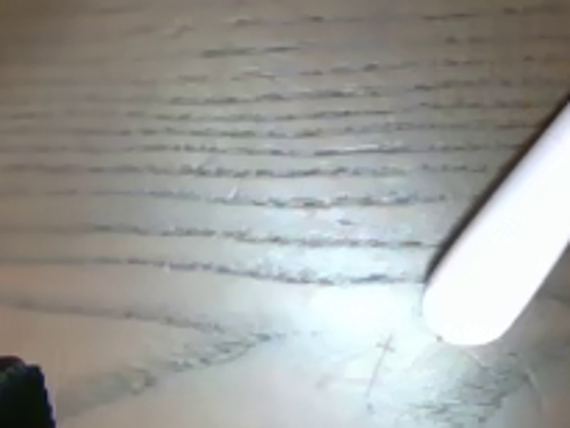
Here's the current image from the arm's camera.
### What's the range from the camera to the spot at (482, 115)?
7.6 in.

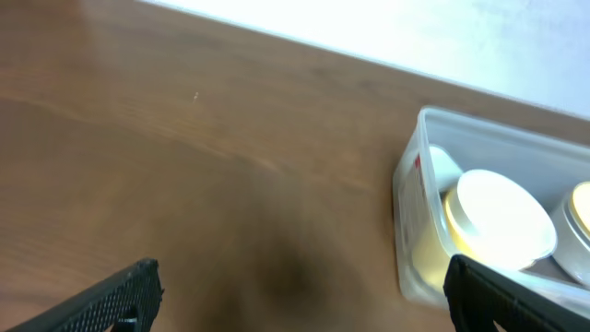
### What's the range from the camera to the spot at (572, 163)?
13.0 in.

